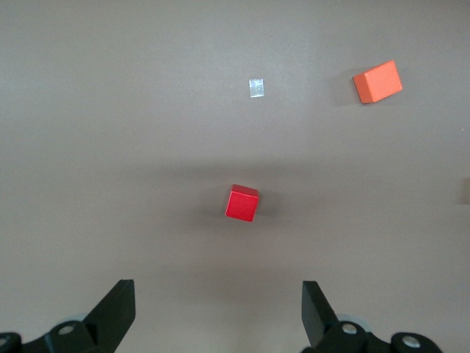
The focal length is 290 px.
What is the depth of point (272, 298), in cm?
59.4
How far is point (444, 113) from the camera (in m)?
0.505
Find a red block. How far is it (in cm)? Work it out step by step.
Position in the image: (244, 198)
Edge pixels: (228, 199), (256, 206)
Size in pixels = √((256 - 228)² + (206 - 199)²) = 29 px
Actual size ≈ 5.0 cm
Distance from the camera = focal length × actual size / size in pixels = 290 × 5.0 / 29 = 50.0 cm
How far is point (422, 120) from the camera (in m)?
0.509
